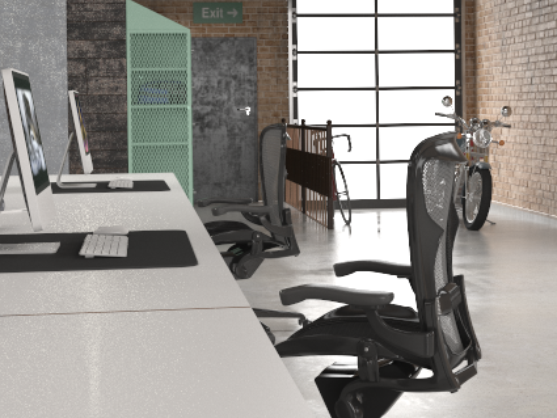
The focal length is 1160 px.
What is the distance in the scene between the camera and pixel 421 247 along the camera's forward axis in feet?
9.83

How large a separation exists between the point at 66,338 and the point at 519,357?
3751mm

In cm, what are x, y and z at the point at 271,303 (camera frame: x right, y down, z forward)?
(-4, 56, 699)

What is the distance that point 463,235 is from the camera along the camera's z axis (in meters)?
10.7

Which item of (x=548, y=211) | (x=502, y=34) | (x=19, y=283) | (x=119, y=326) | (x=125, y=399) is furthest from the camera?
(x=502, y=34)

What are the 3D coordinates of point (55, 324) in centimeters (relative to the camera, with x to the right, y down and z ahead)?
(-39, 20, 209)

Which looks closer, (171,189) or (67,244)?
(67,244)

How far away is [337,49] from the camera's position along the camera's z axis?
14.8 meters

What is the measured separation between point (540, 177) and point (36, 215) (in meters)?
10.3

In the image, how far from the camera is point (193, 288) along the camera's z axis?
8.11 ft

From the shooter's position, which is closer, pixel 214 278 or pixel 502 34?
pixel 214 278

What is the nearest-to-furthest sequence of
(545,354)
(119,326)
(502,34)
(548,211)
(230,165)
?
1. (119,326)
2. (545,354)
3. (548,211)
4. (502,34)
5. (230,165)

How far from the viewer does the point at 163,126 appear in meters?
9.99

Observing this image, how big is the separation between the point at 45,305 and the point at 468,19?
1330 cm

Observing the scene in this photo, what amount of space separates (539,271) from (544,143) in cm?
461

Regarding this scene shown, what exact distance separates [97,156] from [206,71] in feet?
17.1

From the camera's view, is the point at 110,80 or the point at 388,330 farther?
the point at 110,80

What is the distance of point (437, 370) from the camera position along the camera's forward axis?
3.00m

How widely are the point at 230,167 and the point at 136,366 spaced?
13.0m

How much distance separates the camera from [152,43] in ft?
32.5

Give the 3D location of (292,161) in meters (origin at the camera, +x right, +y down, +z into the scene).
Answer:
(0.17, -0.57, 13.89)

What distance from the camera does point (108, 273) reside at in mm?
2737

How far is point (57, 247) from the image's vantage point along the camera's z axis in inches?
124
